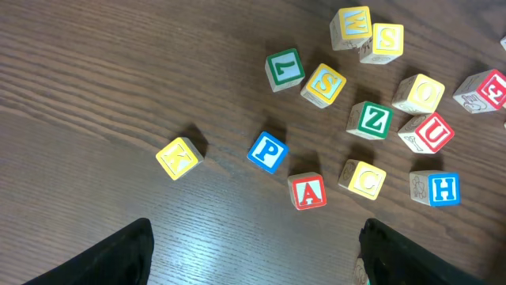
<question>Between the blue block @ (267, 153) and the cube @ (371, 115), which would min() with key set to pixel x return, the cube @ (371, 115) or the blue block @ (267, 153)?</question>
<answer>The blue block.</answer>
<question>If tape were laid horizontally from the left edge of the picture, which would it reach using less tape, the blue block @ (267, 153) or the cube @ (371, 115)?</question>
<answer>The blue block.</answer>
